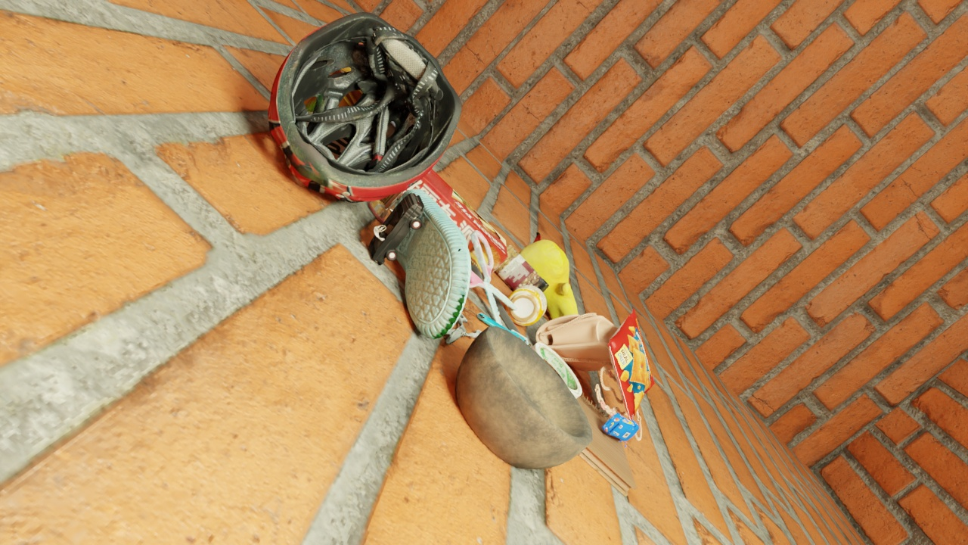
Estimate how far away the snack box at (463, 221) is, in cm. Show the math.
Edge pixels: (423, 174), (502, 263)
Real size ≈ 20.3 cm
Apparent size = √((502 - 423)² + (263 - 174)²) = 119 px
Focal length ≈ 690 px
Distance = focal length × real size / apparent size = 690 × 20.3 / 119 = 117.7 cm
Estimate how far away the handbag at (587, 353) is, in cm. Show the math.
Edge pixels: (552, 318), (641, 438)
Real size ≈ 23.6 cm
Apparent size = √((641 - 552)² + (438 - 318)²) = 149 px
Distance = focal length × real size / apparent size = 690 × 23.6 / 149 = 109.3 cm
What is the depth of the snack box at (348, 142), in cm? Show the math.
Edge pixels: (355, 67), (355, 201)
Real size ≈ 19.5 cm
Apparent size = 201 - 67 = 134 px
Distance = focal length × real size / apparent size = 690 × 19.5 / 134 = 100.4 cm
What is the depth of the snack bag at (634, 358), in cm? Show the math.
Edge pixels: (633, 311), (634, 418)
Real size ≈ 16.4 cm
Apparent size = √((634 - 633)² + (418 - 311)²) = 107 px
Distance = focal length × real size / apparent size = 690 × 16.4 / 107 = 105.8 cm
